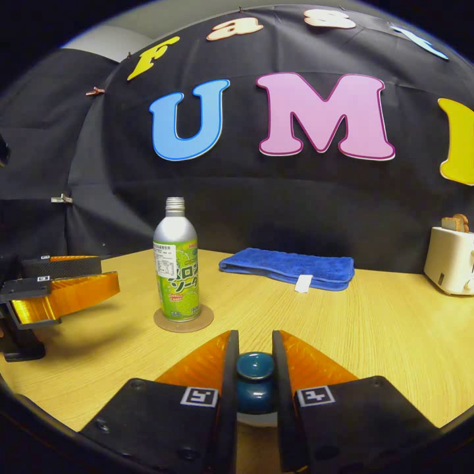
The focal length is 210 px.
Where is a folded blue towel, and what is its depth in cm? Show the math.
Location: (289, 267)
Edge pixels: (218, 263), (353, 277)
Span in pixels = sqrt((353 - 218)**2 + (277 - 263)**2) = 136 px
Real span ~ 37.0 cm
Distance = focal length * real span / span in pixels = 210 * 37.0 / 136 = 57.1 cm
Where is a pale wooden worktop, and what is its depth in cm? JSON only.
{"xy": [390, 329], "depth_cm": 26.2}
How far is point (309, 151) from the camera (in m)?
0.521
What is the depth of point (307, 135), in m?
0.499
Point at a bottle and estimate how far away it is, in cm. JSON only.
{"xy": [176, 263], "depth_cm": 27.1}
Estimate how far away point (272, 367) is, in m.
0.097
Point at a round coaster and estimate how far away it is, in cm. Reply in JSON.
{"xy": [184, 321], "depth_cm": 29.1}
